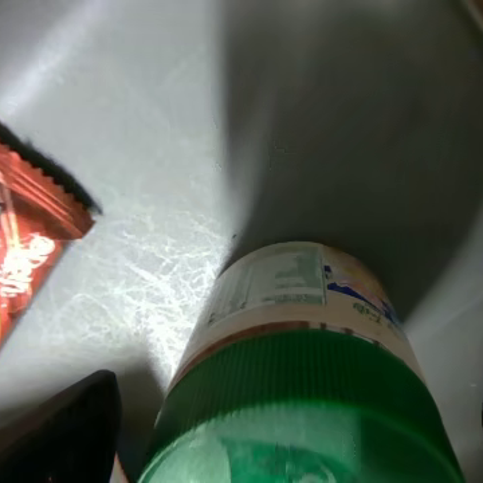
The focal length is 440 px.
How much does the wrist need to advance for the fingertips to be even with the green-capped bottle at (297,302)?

1.3 cm

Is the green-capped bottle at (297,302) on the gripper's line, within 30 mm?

yep

